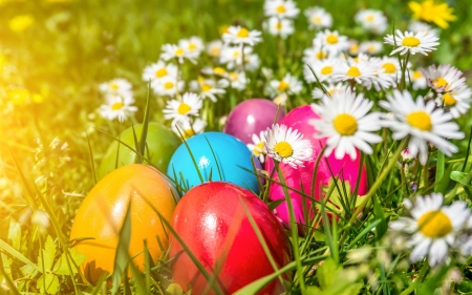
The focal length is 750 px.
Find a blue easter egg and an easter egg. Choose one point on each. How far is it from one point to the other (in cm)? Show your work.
Blue easter egg: pixel (214, 160), depth ≈ 33.0 cm
Easter egg: pixel (308, 171), depth ≈ 31.1 cm
Offset in the image plane ≈ 4.0 cm
Depth offset = 33.0 − 31.1 = 1.9 cm
Distance = √(offset in the image plane² + depth offset²) = √(4.0² + 1.9²) = 4.4 cm
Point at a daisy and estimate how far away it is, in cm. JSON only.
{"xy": [420, 124], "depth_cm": 23.7}
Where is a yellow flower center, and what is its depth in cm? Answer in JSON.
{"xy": [434, 224], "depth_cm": 23.6}
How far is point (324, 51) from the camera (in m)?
0.445
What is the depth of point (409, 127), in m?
0.235
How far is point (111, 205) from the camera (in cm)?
29.0
